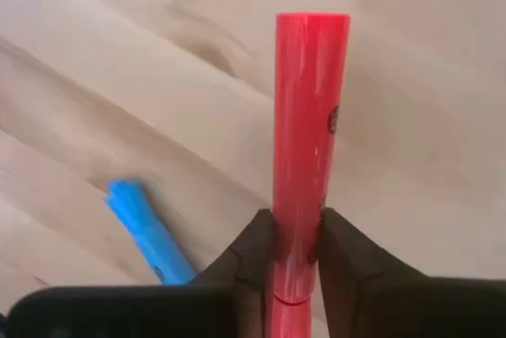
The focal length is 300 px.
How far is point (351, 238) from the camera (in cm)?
8.0
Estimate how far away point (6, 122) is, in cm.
17.5
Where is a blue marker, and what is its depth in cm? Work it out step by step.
Position in the image: (127, 201)
Edge pixels: (135, 242), (161, 223)
Size in the image = sqrt((161 - 135)^2 + (242 - 223)^2) = 32 px
Real size ≈ 1.6 cm
Distance from the camera = focal length * real size / size in the image = 300 * 1.6 / 32 = 15.0 cm
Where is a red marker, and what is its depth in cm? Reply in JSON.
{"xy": [310, 32], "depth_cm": 7.0}
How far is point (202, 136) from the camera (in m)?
0.149
